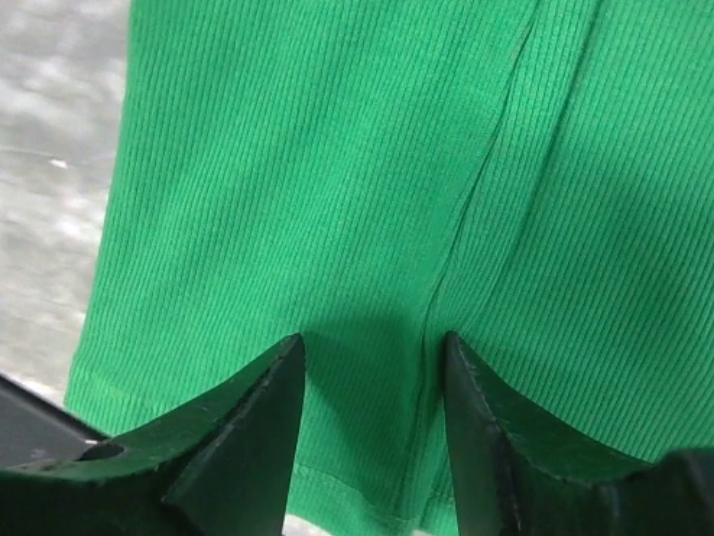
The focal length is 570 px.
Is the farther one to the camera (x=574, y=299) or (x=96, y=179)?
(x=96, y=179)

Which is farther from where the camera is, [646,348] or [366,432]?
[366,432]

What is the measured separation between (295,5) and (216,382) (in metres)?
0.10

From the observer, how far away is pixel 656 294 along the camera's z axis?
0.412 feet

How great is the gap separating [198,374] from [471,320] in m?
0.08

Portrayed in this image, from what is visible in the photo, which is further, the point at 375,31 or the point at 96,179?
the point at 96,179

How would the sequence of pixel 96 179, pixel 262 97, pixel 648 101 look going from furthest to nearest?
pixel 96 179, pixel 262 97, pixel 648 101

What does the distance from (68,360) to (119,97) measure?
3.42 inches

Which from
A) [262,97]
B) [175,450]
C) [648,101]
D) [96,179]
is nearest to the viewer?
[175,450]

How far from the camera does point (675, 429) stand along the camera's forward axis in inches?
5.16

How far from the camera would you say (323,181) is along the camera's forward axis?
0.14 m

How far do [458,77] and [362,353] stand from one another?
7.3cm

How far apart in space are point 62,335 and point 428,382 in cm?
11.8

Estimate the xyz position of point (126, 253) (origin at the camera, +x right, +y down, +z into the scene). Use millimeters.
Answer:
(-64, -4, 162)

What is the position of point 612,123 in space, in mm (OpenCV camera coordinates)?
(55, -31, 120)

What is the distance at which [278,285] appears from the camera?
15.2 centimetres

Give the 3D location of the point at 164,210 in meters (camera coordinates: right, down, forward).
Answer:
(-0.051, -0.015, 0.155)

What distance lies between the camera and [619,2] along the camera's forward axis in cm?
11.4

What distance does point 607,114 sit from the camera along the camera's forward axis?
0.393 feet

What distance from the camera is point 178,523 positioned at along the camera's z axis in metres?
0.07

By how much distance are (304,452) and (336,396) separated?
0.02 meters

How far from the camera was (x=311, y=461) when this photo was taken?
166mm

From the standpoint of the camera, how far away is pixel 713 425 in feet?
0.42
